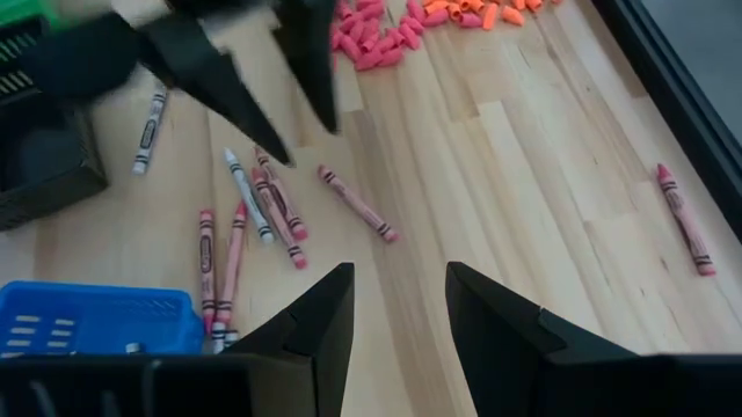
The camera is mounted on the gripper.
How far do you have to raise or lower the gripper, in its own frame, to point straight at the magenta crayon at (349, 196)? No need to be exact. Down 4cm
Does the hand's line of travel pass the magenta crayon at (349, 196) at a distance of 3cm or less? No
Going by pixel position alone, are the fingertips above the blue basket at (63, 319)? Yes
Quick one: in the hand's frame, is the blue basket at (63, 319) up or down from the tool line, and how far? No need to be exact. Down 10cm
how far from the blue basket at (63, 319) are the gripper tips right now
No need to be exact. 26cm
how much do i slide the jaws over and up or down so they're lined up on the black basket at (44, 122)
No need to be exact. Left 29cm / up 1cm
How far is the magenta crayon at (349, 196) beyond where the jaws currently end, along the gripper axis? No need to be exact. 18cm
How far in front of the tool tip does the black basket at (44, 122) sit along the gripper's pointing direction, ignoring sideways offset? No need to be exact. 23cm
